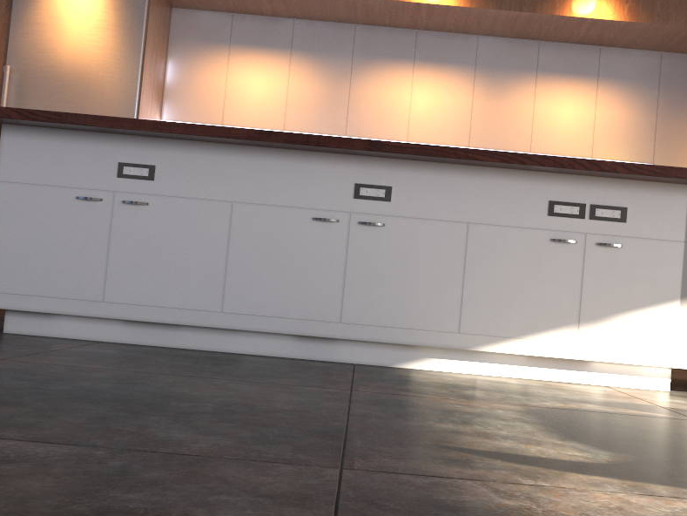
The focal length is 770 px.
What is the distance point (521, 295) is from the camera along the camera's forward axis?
333 cm

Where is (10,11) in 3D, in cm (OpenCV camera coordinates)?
(-238, -176, 563)

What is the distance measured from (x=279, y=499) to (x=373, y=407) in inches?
39.9

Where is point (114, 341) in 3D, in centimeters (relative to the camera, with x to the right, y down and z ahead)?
(-101, 37, 343)

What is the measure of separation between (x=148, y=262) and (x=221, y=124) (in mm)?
2926

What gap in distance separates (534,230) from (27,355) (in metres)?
2.08

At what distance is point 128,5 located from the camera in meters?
5.55

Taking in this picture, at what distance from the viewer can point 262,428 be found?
5.35 feet

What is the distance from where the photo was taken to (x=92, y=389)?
1988mm

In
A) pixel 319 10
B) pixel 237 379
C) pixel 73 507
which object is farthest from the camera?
pixel 319 10

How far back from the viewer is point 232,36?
6.14m

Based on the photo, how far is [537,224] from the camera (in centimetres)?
335

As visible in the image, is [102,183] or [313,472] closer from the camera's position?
[313,472]

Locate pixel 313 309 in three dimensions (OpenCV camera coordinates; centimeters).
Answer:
(-13, 23, 335)

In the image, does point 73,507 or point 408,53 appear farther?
point 408,53

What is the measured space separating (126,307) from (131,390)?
1.41 metres

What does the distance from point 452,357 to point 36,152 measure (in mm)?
2033

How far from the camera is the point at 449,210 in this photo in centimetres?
336

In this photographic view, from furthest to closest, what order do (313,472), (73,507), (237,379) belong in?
1. (237,379)
2. (313,472)
3. (73,507)

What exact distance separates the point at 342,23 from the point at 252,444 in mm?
5162

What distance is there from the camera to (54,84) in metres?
5.52

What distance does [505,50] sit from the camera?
19.9 feet

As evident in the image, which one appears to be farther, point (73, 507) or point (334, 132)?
point (334, 132)
